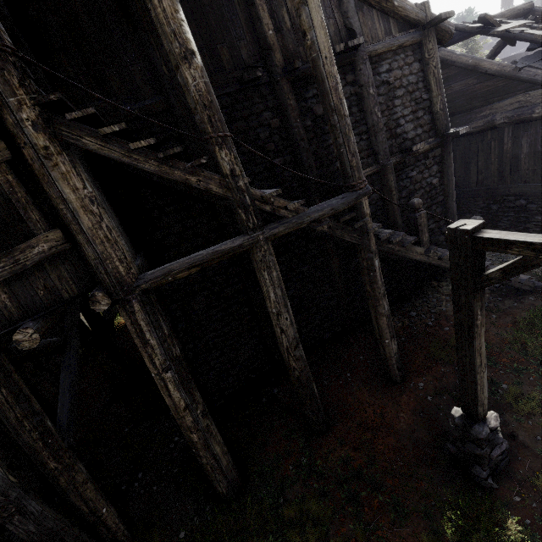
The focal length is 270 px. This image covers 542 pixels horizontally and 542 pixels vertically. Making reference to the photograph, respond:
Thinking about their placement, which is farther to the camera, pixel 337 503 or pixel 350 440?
pixel 350 440

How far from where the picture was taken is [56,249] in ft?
13.0

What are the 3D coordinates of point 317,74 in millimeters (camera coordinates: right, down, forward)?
(804, -3431, 4723)

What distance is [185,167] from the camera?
416 centimetres

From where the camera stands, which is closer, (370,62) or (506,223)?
(370,62)

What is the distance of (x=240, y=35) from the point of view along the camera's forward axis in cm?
602

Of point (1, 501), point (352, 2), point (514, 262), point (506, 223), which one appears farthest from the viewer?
point (506, 223)

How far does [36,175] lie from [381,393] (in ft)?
27.0

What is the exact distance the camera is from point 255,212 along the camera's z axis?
4.72m

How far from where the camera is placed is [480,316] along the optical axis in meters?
3.87

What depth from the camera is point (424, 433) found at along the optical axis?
5.91m

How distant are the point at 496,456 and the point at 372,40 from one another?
9.69 meters

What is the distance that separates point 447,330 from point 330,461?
5.18 metres

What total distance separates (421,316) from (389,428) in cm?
408

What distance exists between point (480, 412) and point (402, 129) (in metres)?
7.33

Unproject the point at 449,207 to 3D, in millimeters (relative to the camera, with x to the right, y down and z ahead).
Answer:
(6182, -2188, 9398)

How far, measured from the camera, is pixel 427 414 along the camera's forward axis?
626 cm

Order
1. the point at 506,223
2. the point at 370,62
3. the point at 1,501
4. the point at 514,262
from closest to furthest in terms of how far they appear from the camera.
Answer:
the point at 514,262 < the point at 1,501 < the point at 370,62 < the point at 506,223

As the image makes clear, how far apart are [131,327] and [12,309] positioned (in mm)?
1613

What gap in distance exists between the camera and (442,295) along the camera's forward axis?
9391 millimetres

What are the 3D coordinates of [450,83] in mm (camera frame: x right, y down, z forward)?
(7076, -7376, 10656)

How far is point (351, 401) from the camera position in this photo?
7027 mm

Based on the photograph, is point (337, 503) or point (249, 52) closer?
point (337, 503)
